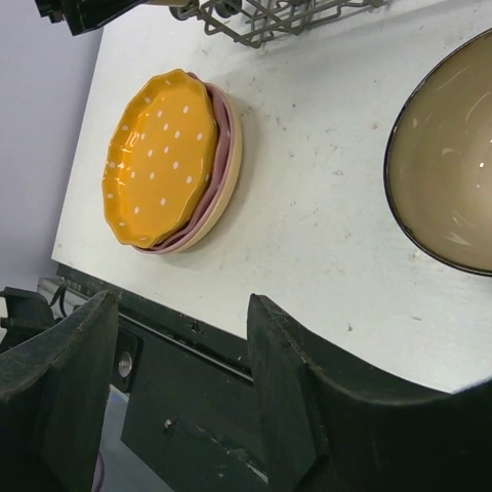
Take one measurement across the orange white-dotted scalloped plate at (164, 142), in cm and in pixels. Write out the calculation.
True size ~ 19.2 cm
Edge pixels: (141, 247), (179, 70)
Apparent size = sqrt((179 - 141)**2 + (247 - 70)**2) = 181 px
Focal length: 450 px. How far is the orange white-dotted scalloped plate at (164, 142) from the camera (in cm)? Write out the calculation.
Distance = focal length * true size / apparent size = 450 * 19.2 / 181 = 47.7 cm
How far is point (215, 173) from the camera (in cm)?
42.0
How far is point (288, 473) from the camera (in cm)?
8.8
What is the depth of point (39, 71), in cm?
80.6
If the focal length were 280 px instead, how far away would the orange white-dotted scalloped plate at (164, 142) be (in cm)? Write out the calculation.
Distance = focal length * true size / apparent size = 280 * 19.2 / 181 = 29.7 cm
